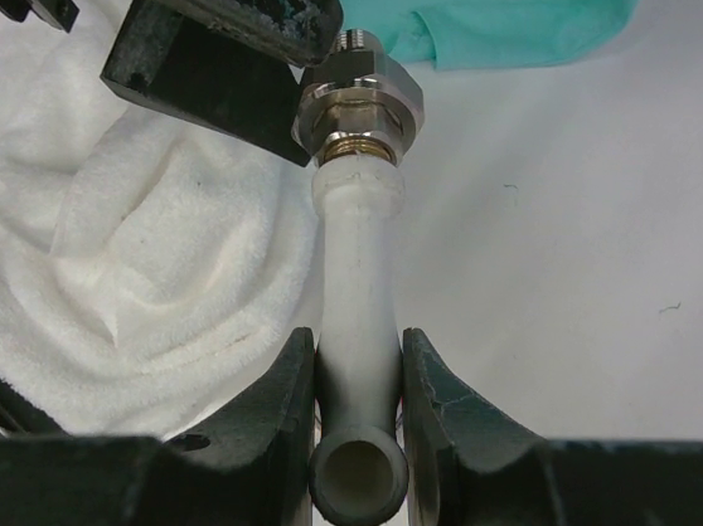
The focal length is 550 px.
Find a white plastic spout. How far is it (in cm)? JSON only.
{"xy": [357, 458], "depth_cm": 11.2}
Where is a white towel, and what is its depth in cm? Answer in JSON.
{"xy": [93, 230], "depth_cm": 30.8}
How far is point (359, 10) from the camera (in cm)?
41.2
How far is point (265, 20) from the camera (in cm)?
10.0
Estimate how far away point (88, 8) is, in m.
0.39
